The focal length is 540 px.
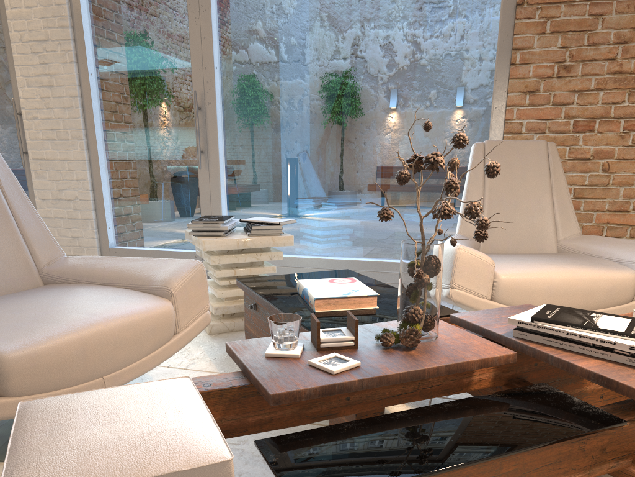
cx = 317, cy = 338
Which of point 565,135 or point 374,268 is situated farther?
point 374,268

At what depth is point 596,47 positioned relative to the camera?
9.79 feet

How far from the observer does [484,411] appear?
1269 millimetres

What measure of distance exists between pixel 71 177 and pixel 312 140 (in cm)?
194

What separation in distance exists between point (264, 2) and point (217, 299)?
6.61 feet

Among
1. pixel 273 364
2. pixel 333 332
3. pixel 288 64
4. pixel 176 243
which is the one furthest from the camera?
pixel 176 243

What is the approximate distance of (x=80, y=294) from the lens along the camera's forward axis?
6.20ft

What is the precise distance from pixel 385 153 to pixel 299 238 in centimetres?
83

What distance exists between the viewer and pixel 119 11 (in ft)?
12.4

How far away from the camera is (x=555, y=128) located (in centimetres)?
316

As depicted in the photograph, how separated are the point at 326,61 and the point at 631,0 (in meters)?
1.73

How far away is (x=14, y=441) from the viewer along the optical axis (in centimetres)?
95

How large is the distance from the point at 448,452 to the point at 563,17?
2968 mm

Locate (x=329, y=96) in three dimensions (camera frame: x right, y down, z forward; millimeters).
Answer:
(79, -1594, 3554)

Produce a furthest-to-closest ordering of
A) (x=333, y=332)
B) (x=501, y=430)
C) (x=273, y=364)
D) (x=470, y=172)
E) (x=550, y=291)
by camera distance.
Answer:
(x=470, y=172), (x=550, y=291), (x=333, y=332), (x=273, y=364), (x=501, y=430)

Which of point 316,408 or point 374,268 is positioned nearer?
point 316,408

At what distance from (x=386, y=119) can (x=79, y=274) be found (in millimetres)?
2293

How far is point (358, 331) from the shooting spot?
5.34 feet

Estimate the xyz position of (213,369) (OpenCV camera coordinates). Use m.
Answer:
(-0.46, 0.13, 2.39)

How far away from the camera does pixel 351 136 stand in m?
3.59

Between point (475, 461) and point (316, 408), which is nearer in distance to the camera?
point (475, 461)

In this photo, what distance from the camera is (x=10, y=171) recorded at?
208 centimetres

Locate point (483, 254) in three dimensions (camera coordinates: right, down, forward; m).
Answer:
(0.71, -0.36, 2.32)
